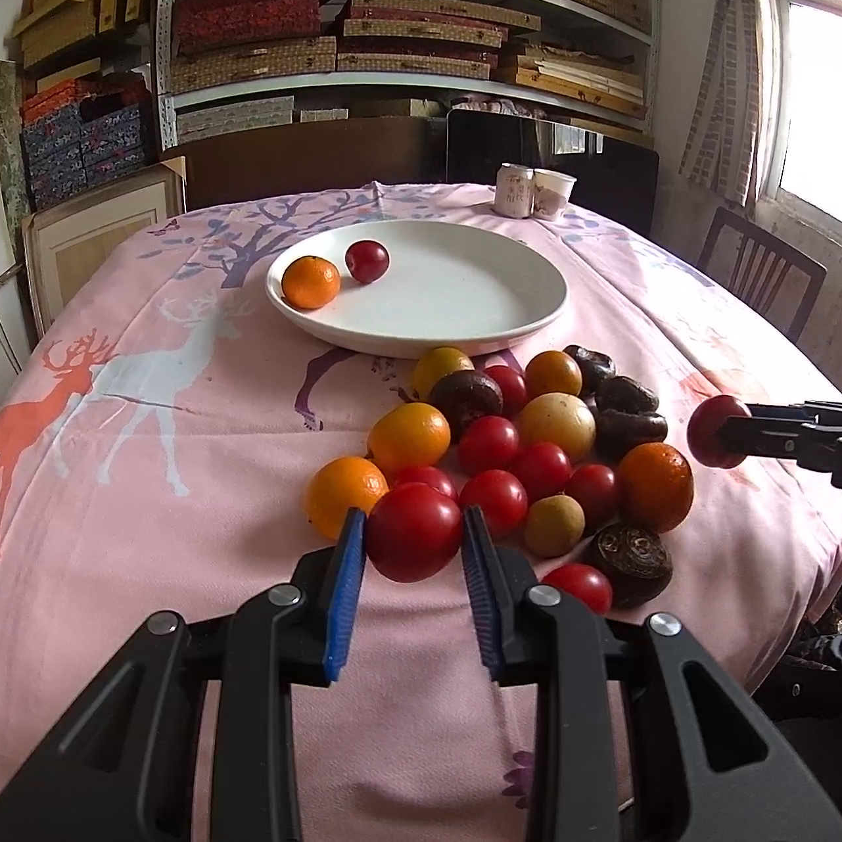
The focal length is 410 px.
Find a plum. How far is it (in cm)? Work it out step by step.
Pixel: (367, 261)
Edges: (348, 270), (387, 250)
Apparent span = √((387 − 348)² + (270 − 250)²) = 44 px
True span ≈ 3.9 cm
Distance from the camera = focal length × true span / apparent span = 410 × 3.9 / 44 = 36.3 cm
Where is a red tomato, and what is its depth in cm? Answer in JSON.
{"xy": [415, 547], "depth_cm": 11.2}
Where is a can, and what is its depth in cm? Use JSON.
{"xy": [515, 190], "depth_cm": 57.5}
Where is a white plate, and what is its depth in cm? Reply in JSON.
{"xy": [458, 290], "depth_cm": 35.8}
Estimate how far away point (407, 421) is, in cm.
19.1
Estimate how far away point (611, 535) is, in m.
0.159
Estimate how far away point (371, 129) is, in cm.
106.8
